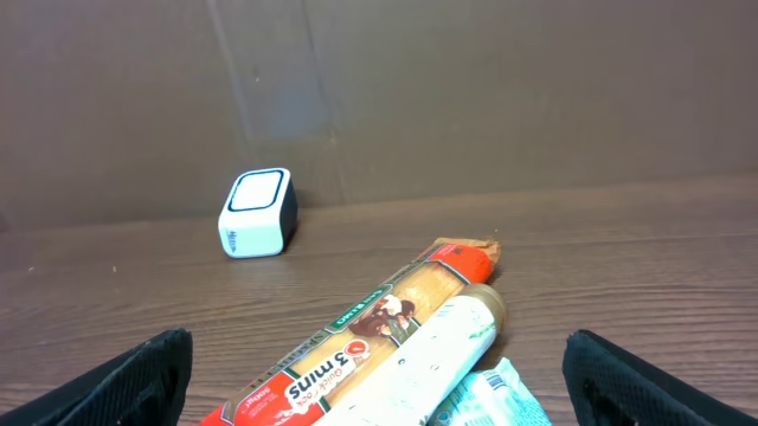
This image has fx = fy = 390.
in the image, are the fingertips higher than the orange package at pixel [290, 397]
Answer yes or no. Yes.
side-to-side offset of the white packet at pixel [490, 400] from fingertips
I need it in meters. Measured left/right from the fingertips, the white packet at pixel [490, 400] sits 0.077 m to the right.
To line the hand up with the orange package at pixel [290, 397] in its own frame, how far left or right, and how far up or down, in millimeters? The alignment correction needed for the orange package at pixel [290, 397] in the tool frame is 59 mm to the left and 154 mm down.
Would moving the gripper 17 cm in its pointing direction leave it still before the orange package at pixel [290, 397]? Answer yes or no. No
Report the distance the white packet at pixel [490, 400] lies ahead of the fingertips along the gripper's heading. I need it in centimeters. Only counting the approach direction, the white packet at pixel [490, 400] is forward of the fingertip plane by 10.9 cm.
